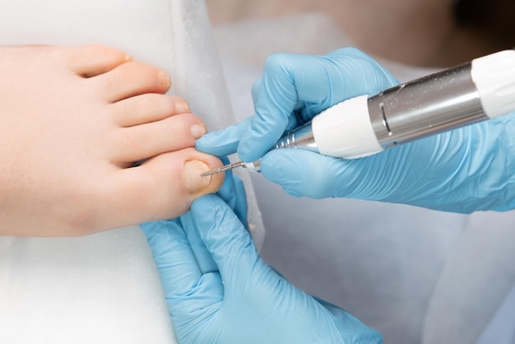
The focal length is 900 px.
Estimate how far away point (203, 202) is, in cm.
44.3
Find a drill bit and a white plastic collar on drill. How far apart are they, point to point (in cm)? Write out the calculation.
Drill bit: at (234, 165), depth ≈ 42.5 cm
White plastic collar on drill: at (345, 130), depth ≈ 39.3 cm
Offset across the image ≈ 5.2 cm
Depth offset = 42.5 - 39.3 = 3.2 cm
Total distance = √(offset across the image² + depth offset²) = √(5.2² + 3.2²) = 6.1 cm
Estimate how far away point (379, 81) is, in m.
0.44
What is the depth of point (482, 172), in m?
0.47
